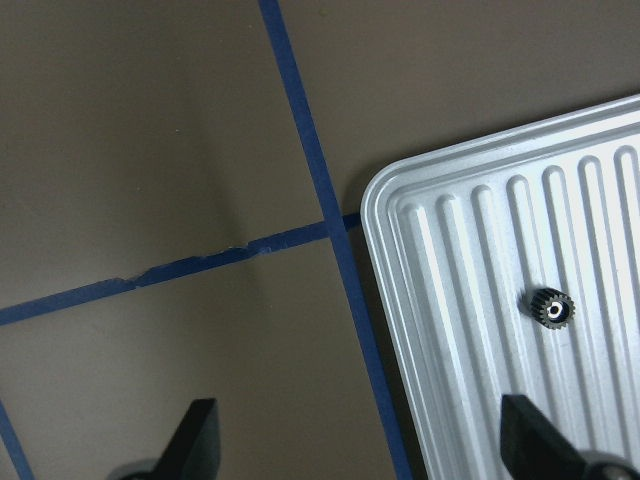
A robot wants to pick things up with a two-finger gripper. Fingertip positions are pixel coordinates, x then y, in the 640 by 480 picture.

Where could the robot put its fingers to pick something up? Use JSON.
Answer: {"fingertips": [[525, 335], [573, 276]]}

